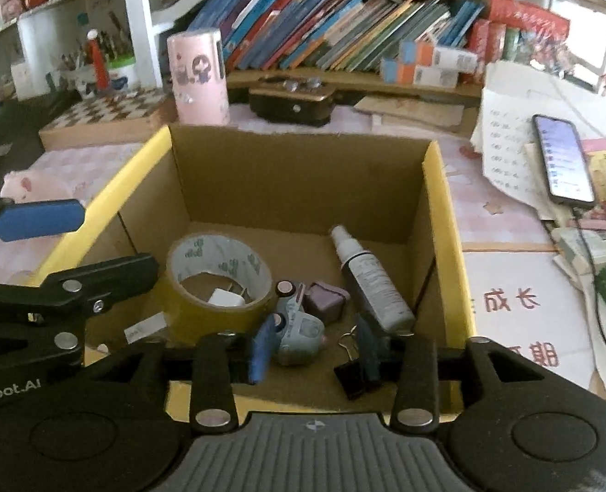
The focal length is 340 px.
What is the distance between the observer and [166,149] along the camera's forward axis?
28.7 cm

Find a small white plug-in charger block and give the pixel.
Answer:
(227, 297)

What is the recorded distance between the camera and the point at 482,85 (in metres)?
0.562

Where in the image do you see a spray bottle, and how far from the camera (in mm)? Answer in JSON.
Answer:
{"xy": [372, 280], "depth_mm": 264}

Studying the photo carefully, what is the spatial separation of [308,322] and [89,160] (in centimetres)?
48.4

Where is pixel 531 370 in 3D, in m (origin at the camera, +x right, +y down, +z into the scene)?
(0.054, 0.030, 0.065)

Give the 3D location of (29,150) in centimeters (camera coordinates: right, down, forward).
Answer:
(-54.4, -18.3, 50.0)

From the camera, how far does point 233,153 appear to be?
291 mm

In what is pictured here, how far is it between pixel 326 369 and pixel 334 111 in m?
0.456

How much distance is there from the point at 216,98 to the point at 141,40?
23.9 centimetres

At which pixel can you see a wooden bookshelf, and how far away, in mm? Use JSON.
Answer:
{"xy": [372, 83], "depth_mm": 583}

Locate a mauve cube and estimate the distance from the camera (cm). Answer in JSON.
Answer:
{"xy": [326, 301], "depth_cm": 24.7}

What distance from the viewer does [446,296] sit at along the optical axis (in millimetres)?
166

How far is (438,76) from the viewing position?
0.558 metres

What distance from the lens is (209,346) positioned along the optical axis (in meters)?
0.086

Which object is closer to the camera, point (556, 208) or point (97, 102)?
point (556, 208)

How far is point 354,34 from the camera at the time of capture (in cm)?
57.0

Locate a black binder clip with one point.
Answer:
(353, 379)

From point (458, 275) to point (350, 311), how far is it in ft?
0.431

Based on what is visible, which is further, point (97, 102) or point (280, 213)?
point (97, 102)

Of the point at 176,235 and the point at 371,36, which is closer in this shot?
the point at 176,235

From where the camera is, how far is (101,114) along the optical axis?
513mm
